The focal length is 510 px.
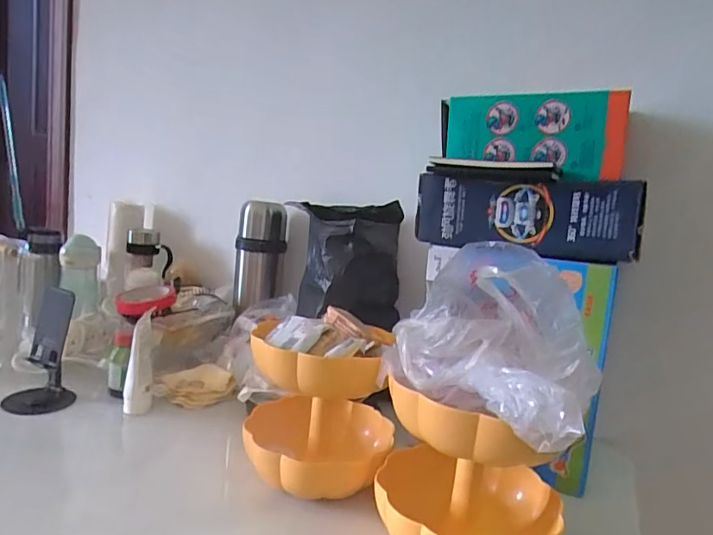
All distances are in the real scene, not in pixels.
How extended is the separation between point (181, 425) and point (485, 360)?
53.6cm

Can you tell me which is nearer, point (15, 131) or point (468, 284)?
point (468, 284)

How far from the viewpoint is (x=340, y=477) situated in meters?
0.54

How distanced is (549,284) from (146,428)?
2.087 ft

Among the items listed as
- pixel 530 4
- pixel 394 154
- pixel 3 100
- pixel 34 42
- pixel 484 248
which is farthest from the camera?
pixel 3 100

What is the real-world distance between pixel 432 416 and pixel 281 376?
0.614ft

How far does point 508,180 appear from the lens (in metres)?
0.62

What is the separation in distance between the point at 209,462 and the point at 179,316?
0.24 m

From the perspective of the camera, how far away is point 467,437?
1.386 ft

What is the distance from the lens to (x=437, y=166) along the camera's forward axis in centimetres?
64.4

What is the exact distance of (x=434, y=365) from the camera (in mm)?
477

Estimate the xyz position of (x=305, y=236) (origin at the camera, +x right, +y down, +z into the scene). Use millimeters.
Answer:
(-99, -61, 979)

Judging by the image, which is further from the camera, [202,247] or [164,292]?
[202,247]

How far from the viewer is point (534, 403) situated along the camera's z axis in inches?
14.70

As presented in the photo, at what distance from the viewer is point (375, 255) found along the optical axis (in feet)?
2.63

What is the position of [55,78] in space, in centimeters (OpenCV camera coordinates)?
(-73.2, -45.9, 123.5)

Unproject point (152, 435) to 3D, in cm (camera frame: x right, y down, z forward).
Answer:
(-31.5, 25.9, 78.2)

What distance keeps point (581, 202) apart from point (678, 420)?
42.1 cm

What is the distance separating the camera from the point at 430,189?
2.190 ft

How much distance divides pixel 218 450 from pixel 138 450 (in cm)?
12.4

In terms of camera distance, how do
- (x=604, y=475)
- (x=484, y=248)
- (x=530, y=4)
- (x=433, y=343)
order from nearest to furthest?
1. (x=433, y=343)
2. (x=484, y=248)
3. (x=530, y=4)
4. (x=604, y=475)

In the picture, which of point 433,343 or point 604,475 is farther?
point 604,475

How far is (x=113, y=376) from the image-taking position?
76.7cm
